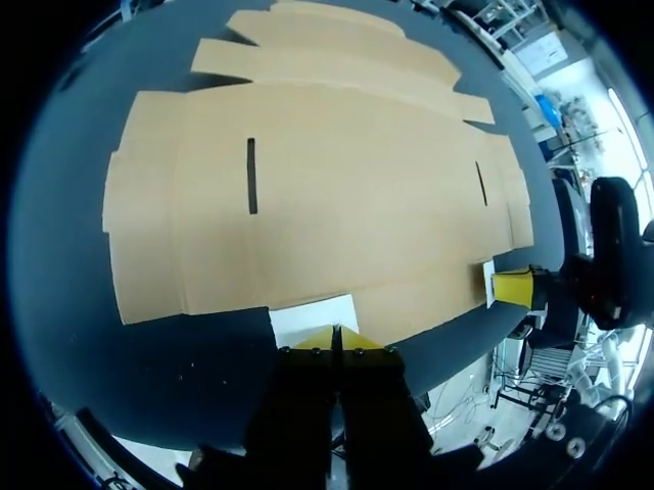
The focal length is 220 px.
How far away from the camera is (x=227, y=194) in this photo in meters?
0.101

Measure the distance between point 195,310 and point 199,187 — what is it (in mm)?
66

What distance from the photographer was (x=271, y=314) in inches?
4.03

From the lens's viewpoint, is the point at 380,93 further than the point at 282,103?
Yes

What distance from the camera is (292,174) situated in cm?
11.3

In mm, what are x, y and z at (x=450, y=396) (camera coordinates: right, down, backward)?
(765, 972, -1057)

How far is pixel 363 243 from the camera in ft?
0.401

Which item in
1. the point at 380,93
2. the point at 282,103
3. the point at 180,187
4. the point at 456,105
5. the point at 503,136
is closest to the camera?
the point at 180,187

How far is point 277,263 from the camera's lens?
10.6cm

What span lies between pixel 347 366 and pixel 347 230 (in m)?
0.074

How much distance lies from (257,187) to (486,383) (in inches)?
78.70

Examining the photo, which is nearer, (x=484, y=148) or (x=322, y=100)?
(x=322, y=100)

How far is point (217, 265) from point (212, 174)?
51mm

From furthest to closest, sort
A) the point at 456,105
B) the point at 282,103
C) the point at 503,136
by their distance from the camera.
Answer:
the point at 503,136, the point at 456,105, the point at 282,103

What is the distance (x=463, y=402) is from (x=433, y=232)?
1737 millimetres

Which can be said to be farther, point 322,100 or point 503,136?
point 503,136

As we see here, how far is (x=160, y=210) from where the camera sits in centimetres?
8.6

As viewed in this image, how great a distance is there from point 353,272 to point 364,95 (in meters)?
0.136

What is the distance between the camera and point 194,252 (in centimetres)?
9.3

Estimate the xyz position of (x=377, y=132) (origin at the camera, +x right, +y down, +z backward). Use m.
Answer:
(0.029, -0.086, -0.134)

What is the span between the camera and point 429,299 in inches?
5.22

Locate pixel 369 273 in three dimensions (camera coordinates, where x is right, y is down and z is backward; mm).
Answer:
(19, 12, -122)

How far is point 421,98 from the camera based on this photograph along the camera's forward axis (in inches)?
6.15
